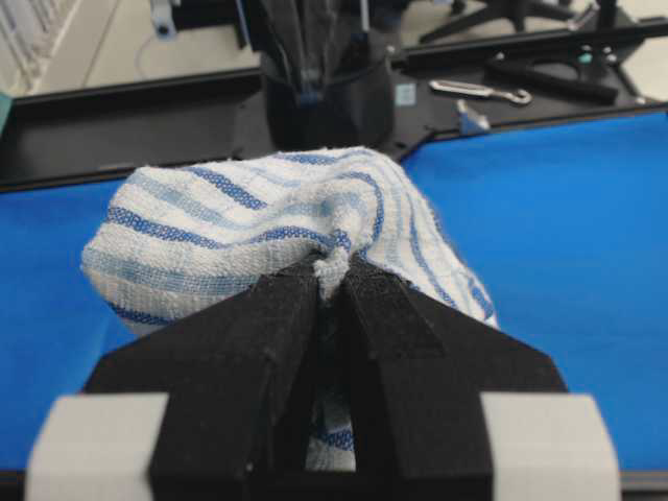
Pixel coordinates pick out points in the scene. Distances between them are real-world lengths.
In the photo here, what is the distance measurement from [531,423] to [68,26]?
2733mm

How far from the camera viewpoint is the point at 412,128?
2.150 feet

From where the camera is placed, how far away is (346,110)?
1.980ft

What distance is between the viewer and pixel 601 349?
0.097m

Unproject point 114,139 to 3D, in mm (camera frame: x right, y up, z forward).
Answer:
(-236, 121, 753)

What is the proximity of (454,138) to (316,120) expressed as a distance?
14.3 cm

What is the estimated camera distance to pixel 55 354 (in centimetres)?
9.5

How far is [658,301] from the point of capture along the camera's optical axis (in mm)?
489

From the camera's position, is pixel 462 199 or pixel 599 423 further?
pixel 462 199

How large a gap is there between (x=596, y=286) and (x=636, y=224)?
79mm

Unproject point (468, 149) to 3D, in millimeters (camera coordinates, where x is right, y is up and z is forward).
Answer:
(140, 92, 639)

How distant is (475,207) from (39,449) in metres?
0.528

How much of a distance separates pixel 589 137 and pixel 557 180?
0.227 ft

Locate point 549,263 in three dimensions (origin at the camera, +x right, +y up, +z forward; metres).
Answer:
(0.181, -0.014, 0.527)

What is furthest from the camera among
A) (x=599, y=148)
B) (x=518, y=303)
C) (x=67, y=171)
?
(x=67, y=171)

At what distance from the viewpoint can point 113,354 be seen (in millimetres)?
97

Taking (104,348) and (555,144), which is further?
(555,144)

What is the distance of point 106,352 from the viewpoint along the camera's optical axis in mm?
97

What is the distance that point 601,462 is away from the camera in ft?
0.281

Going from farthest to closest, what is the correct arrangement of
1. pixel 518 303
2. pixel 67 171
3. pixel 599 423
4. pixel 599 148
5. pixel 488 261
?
pixel 67 171 > pixel 599 148 > pixel 488 261 > pixel 518 303 > pixel 599 423

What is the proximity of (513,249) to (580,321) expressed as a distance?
44.8 cm

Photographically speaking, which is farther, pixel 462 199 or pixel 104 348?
pixel 462 199

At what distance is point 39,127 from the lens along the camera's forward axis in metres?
0.791
